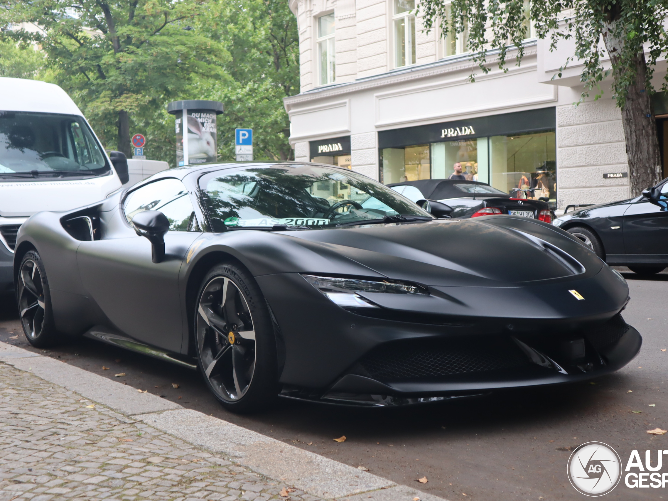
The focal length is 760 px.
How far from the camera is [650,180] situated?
12.3m

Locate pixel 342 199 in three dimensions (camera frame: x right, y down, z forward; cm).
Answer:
(5, -30, 440)

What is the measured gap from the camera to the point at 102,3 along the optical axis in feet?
87.9

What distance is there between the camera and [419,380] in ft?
10.3

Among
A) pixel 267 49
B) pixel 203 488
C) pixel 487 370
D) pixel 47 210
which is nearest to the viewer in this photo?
pixel 203 488

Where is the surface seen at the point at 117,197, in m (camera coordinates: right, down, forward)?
(-1.51, -0.37, 5.27)

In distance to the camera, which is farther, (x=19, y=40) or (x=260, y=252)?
(x=19, y=40)

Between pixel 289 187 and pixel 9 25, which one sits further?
pixel 9 25

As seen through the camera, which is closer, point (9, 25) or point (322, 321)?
point (322, 321)

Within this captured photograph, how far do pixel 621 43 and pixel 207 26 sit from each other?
2843cm

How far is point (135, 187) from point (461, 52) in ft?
52.2

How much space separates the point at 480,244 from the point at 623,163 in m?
13.8

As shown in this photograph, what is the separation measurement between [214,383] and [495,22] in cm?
1234

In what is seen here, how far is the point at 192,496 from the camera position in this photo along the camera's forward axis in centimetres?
242

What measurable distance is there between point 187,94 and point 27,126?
20853 mm

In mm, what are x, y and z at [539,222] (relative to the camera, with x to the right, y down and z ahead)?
(1203, -163, 4423)

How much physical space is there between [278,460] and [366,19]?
2084 centimetres

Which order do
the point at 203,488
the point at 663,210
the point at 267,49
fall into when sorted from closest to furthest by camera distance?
1. the point at 203,488
2. the point at 663,210
3. the point at 267,49

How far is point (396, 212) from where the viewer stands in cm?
444

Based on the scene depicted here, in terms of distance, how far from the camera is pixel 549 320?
3.18 meters

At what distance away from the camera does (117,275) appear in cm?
454

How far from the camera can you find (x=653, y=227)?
935 centimetres

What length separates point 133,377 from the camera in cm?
470
